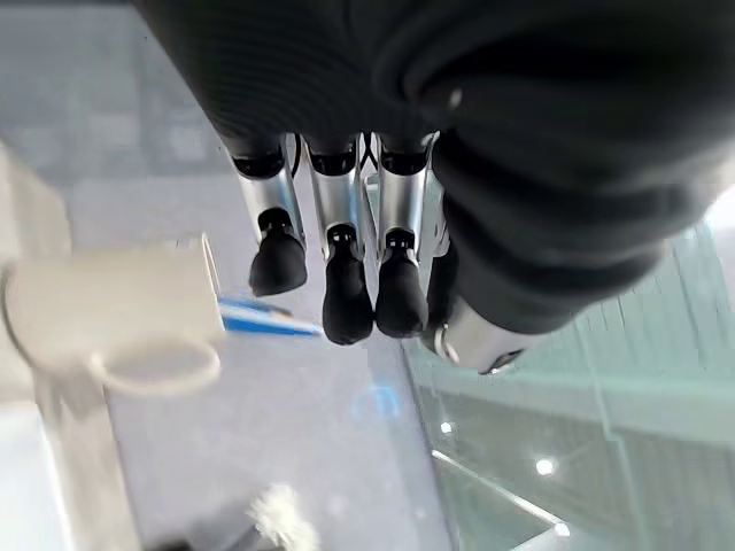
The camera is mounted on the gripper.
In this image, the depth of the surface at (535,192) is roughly 6.0 centimeters.
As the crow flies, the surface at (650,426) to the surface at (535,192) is 47.3 centimeters.
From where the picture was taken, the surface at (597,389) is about 46.1 centimeters away.
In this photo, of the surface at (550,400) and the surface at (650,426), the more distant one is the surface at (550,400).
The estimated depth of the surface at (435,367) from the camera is 47.1 centimeters.
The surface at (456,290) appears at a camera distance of 9.9 centimeters.
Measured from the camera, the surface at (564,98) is 4.7 centimeters away.
